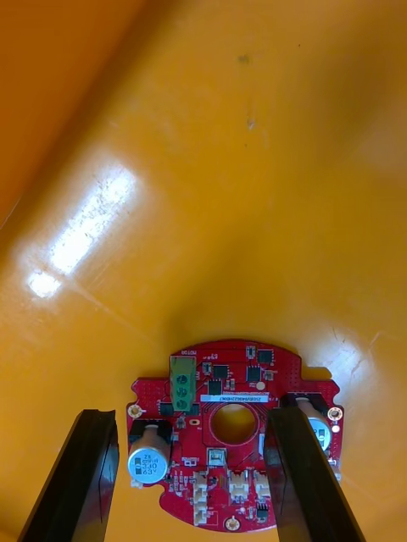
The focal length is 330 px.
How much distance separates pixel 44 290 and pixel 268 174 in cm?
9.7

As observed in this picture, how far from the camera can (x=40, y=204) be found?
0.12 meters

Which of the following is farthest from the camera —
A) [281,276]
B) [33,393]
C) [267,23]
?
[33,393]

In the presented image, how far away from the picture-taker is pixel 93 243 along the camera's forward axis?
0.13m

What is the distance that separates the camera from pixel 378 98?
4.28 inches

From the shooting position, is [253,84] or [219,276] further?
[219,276]

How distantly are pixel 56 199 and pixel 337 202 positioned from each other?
0.10 m

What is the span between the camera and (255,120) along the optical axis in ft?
0.37

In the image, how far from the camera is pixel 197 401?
139 mm

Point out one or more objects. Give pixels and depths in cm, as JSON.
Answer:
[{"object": "round red circuit board", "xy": [233, 423], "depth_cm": 14.3}]

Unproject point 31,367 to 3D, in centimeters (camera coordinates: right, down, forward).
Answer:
(-7.1, 4.5, 14.4)

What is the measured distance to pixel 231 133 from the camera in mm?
113

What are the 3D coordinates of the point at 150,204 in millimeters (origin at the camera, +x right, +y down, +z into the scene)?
(-16, -21, 121)

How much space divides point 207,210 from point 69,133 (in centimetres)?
5.5

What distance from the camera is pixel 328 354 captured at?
0.451ft

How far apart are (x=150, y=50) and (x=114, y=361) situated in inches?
4.63

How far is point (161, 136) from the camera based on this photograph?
11.4 cm
